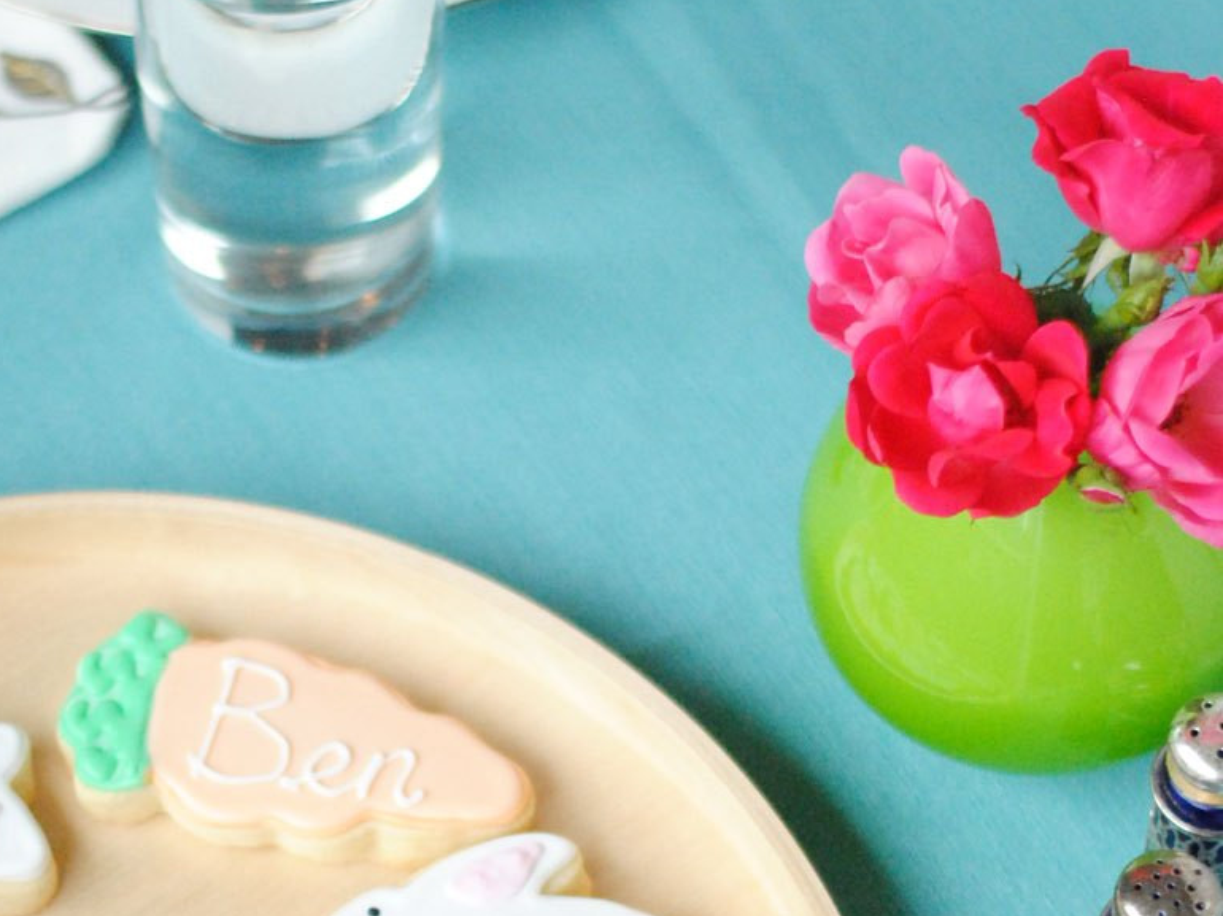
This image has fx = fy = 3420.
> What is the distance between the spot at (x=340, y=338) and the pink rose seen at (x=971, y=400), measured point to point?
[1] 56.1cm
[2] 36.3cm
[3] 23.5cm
[3] 23.5cm
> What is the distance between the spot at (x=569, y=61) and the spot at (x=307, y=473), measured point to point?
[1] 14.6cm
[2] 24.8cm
[1] 14.6cm
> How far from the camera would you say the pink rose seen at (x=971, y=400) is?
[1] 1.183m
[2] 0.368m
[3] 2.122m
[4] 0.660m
[4] 0.660m
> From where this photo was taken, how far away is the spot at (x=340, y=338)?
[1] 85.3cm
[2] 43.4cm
[1] 85.3cm
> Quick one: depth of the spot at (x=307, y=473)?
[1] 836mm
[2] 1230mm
[1] 836mm
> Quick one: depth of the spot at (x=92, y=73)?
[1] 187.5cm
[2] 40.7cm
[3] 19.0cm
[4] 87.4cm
[4] 87.4cm
